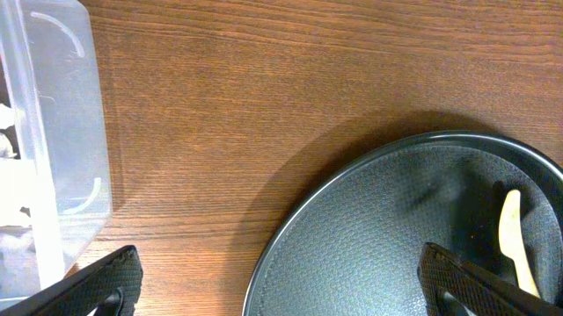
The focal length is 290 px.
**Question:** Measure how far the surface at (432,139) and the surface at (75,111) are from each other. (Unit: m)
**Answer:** 0.282 m.

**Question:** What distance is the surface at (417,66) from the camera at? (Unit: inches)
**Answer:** 9.6 in.

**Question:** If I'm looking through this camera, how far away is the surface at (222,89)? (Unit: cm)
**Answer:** 22.5 cm.

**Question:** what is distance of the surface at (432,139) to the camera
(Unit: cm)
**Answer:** 24.3 cm.

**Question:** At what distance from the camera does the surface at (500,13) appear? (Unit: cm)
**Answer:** 24.5 cm.

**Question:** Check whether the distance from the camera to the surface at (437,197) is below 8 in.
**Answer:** No.

